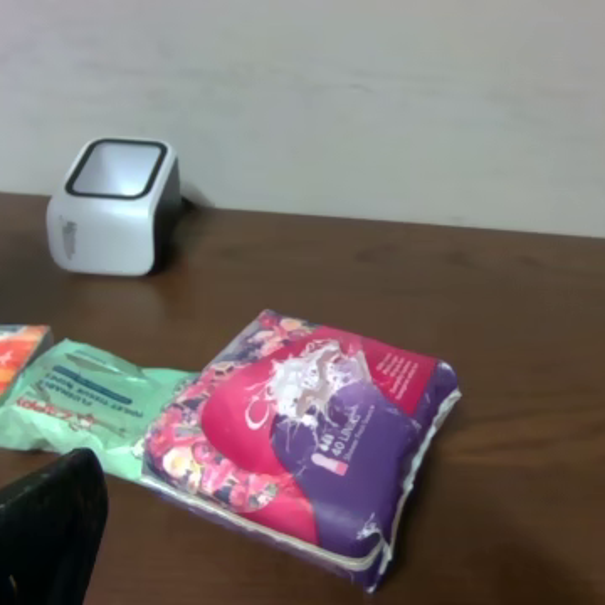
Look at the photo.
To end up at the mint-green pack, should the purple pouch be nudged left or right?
left

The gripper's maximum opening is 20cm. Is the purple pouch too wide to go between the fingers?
No

